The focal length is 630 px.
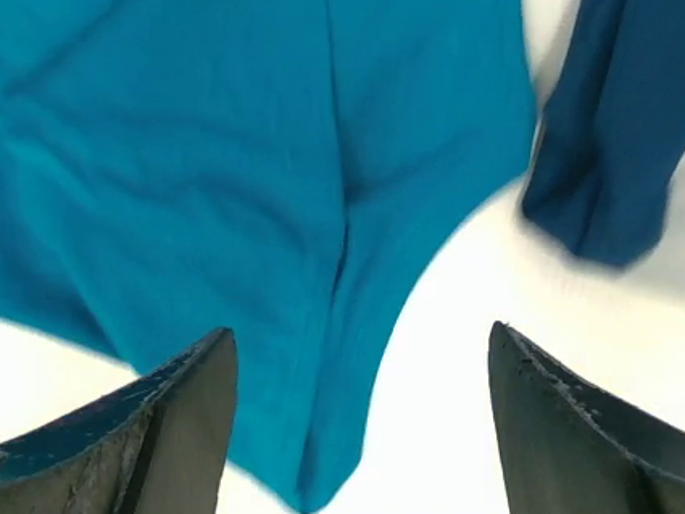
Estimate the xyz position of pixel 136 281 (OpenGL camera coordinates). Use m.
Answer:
(-0.087, -0.010, -0.273)

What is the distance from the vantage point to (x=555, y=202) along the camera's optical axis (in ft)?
0.861

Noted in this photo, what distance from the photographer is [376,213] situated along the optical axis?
26.9 cm

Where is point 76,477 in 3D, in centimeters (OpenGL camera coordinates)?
(-2.8, -2.3, -6.8)

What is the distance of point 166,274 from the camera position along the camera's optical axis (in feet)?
0.896

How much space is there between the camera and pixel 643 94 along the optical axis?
23.0 centimetres

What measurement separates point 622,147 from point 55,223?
0.230m

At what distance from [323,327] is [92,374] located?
0.102 m

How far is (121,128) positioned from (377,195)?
10.9 cm

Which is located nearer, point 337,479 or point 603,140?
point 603,140

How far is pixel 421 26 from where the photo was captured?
25.7cm

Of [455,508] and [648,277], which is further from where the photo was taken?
[455,508]

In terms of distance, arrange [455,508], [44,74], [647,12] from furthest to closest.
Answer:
[455,508] → [44,74] → [647,12]

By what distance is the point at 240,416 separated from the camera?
27.7 centimetres

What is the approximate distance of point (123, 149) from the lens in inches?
10.43

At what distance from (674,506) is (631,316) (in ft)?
0.824

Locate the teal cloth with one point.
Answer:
(187, 103)

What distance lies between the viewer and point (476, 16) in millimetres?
255

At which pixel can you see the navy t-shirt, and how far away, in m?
(622, 136), 0.233 m
